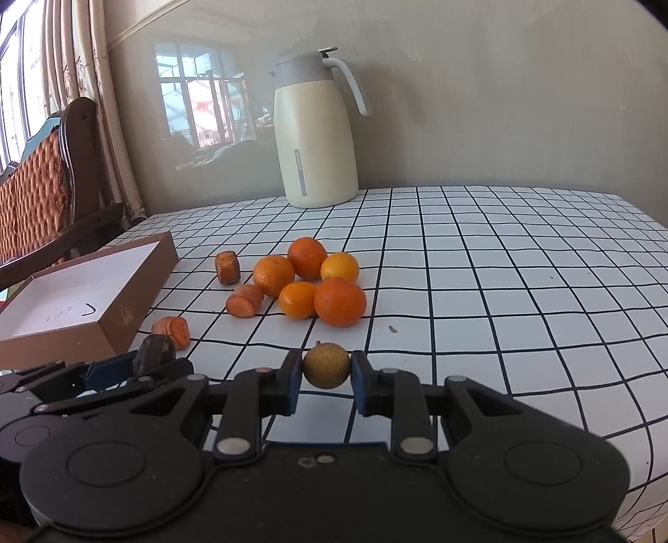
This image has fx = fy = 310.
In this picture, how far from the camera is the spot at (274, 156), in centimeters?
62 cm.
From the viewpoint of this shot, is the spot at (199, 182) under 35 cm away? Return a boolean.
False
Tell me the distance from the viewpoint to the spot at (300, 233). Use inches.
17 in.
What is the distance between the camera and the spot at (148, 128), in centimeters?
64 cm.
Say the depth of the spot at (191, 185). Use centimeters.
70 cm.
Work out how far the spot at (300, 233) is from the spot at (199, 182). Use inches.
17 in.
